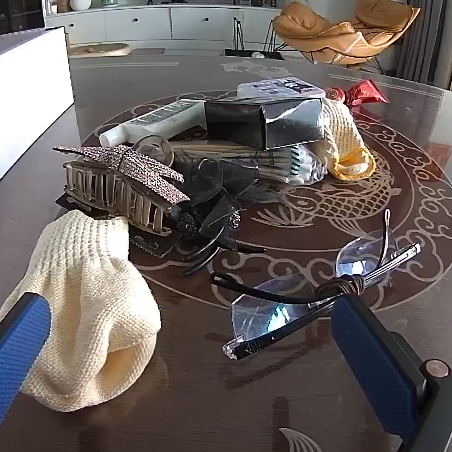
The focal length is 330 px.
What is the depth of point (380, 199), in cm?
24.2
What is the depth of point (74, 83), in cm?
46.3
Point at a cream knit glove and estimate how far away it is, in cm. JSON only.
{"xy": [98, 347], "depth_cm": 10.9}
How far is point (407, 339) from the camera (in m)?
0.142
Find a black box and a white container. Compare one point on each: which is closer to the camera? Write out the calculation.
Black box: pixel (289, 120), depth ≈ 23.5 cm
White container: pixel (180, 115), depth ≈ 30.4 cm
Compare the depths: 23.5 < 30.4
Closer: black box
